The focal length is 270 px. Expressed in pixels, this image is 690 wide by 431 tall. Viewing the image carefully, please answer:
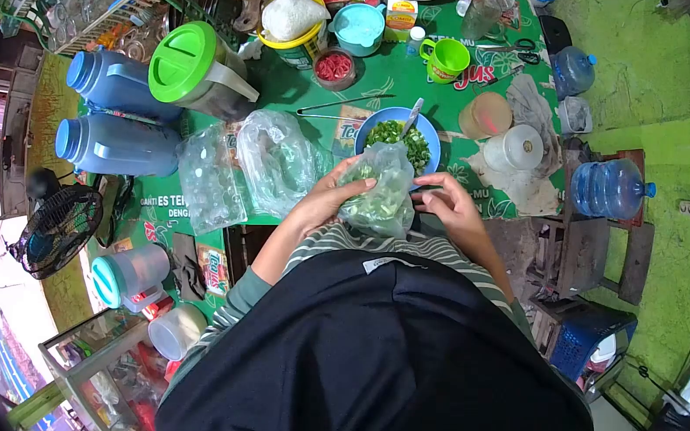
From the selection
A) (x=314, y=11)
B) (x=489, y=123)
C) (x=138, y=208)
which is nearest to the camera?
(x=314, y=11)

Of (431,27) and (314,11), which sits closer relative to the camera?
(314,11)

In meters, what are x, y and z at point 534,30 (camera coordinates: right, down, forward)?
(0.527, -0.510, 0.476)

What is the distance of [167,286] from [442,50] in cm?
96.4

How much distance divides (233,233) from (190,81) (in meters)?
0.409

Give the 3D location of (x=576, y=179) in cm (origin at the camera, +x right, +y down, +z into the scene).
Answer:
(106.7, -14.8, 89.4)

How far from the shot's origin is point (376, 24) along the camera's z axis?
454 millimetres

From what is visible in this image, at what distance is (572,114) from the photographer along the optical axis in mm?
1018

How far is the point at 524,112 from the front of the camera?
0.495m

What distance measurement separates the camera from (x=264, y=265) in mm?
367

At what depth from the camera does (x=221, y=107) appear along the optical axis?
52.9cm

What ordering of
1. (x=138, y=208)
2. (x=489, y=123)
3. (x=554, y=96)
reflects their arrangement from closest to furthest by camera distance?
1. (x=489, y=123)
2. (x=554, y=96)
3. (x=138, y=208)

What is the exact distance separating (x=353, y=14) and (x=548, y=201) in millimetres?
644

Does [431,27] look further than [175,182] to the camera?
No

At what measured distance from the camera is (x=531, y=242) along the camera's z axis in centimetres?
132.1

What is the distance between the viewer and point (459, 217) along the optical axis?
1.120 feet

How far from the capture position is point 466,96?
1.769 feet

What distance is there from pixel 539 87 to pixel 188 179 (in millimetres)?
922

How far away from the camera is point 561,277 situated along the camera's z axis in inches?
39.76

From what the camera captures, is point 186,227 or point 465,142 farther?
point 186,227

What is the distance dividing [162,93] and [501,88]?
72.1cm

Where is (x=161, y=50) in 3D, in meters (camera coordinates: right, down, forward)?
(-0.335, -0.284, 0.326)

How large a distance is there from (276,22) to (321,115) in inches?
9.34
